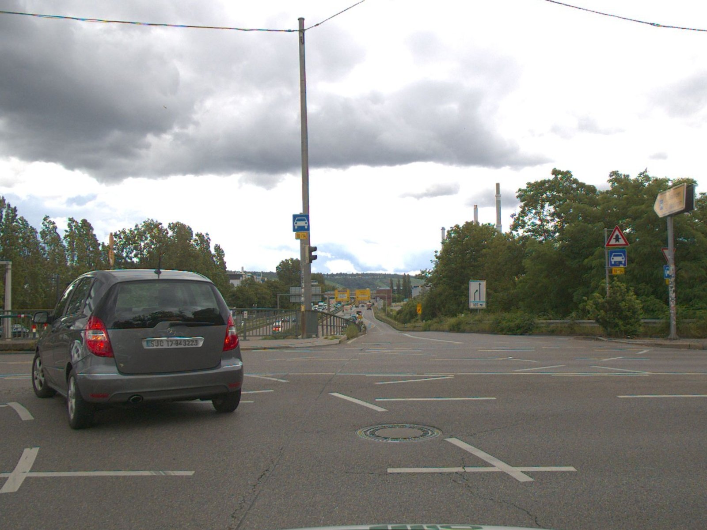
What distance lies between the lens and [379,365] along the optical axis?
44.5 feet

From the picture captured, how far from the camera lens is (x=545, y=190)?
175 feet

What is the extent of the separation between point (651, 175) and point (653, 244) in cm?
864

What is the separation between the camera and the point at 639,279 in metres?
35.5

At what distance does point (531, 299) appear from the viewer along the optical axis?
4590 cm

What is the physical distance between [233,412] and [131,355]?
4.61 ft

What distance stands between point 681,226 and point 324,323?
1772 cm

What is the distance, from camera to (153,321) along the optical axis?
23.5 ft

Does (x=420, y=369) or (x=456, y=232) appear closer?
(x=420, y=369)

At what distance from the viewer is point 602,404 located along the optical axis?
8209mm

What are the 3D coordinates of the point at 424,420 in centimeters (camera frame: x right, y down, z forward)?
(75, 156, 749)

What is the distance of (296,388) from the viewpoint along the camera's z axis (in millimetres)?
9985

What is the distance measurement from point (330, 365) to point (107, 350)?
7.06m

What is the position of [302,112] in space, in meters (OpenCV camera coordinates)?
(-1.99, -5.69, 28.06)

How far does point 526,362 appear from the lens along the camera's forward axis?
1373cm

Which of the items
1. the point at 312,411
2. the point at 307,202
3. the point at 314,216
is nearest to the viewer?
the point at 312,411

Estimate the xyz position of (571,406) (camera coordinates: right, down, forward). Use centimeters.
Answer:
(252, 156, 814)

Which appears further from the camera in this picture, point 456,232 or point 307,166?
point 456,232

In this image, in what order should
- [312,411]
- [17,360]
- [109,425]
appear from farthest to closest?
[17,360], [312,411], [109,425]

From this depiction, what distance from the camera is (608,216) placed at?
39.8 metres

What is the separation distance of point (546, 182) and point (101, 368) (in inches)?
1995

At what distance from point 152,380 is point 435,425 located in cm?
282

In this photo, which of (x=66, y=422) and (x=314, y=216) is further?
(x=314, y=216)
